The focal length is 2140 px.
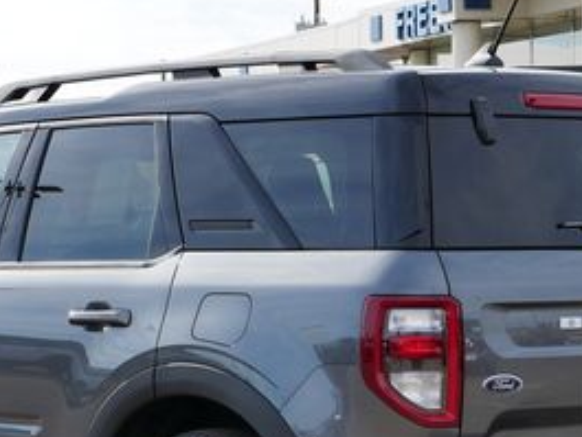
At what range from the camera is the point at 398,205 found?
249 inches

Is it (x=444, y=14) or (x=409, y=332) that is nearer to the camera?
(x=409, y=332)

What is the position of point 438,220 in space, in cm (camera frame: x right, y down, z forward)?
(43, 1, 634)

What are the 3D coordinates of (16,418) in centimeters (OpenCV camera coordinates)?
(-93, 68, 721)

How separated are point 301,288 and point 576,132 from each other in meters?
1.07

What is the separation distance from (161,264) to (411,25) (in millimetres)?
55478

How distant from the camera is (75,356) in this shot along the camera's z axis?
22.9 feet

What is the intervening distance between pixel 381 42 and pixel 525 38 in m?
7.12

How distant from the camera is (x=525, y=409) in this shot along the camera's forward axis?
625 centimetres

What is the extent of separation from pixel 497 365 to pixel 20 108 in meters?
2.35

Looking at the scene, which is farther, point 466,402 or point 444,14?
point 444,14

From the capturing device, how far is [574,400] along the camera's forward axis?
6.35 m

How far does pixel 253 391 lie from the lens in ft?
20.9

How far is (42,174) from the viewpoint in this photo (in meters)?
7.53

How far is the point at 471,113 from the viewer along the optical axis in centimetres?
653

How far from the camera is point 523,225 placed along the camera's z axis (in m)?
6.51

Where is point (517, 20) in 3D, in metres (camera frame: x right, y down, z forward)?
(5.99, -5.23, 57.30)

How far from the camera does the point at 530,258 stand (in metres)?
6.42

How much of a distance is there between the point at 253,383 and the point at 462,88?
1.10 metres

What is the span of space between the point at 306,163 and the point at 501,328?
0.85m
